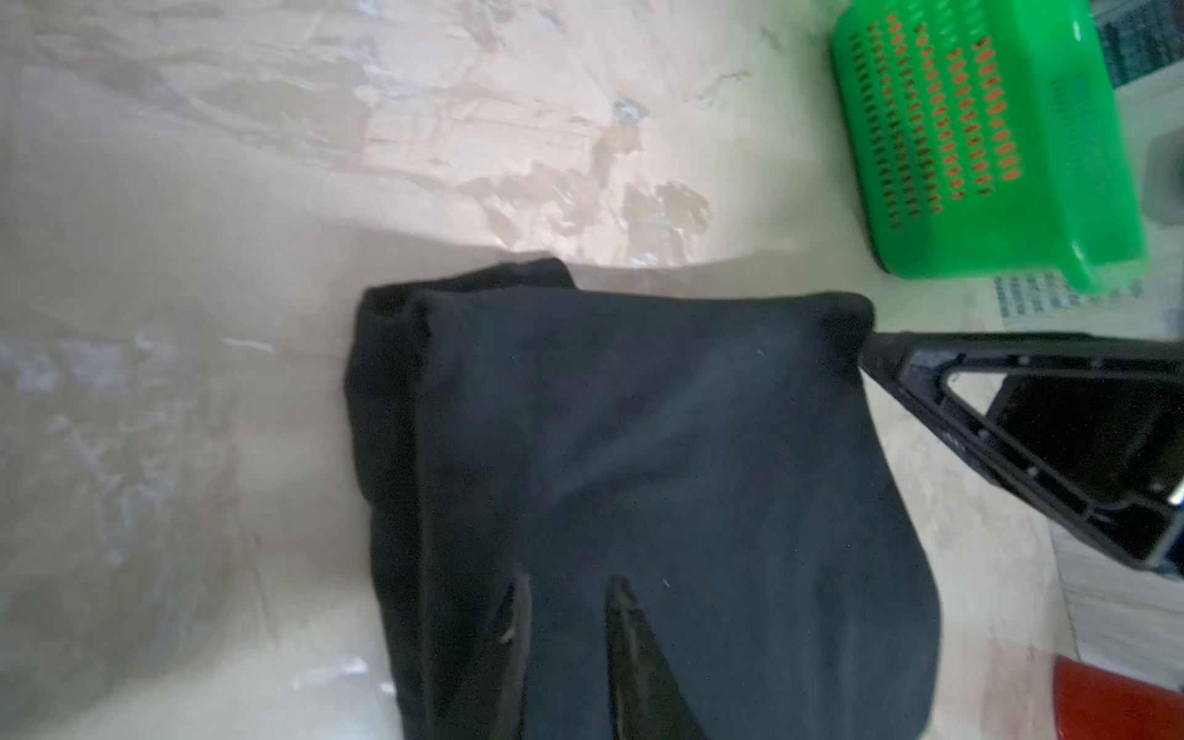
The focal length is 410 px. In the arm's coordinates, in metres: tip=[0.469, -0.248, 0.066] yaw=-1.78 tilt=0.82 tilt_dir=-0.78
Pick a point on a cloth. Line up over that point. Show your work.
Cloth: at (586, 438)
Going straight down, the gripper lands at: (505, 560)
Offset right in the picture ≈ 0.027 m
Offset up in the picture ≈ 0.034 m
Picture right, in the arm's axes = (cos(yaw), sin(yaw)) = (cos(-1.78), sin(-1.78)) = (-0.208, -0.978)
Picture up, in the arm's axes = (-sin(yaw), cos(yaw)) = (0.978, -0.208)
Move = offset right · picture right + offset up · picture up = 0.027 · (-0.208, -0.978) + 0.034 · (0.978, -0.208) = (0.028, -0.033) m
New position = tip + move = (0.469, -0.248) + (0.028, -0.033) = (0.497, -0.281) m
Distance to move = √(0.028² + (-0.033)²) = 0.043 m
Lined up before the move (within 0.02 m)? 0.043 ≥ 0.02, so no
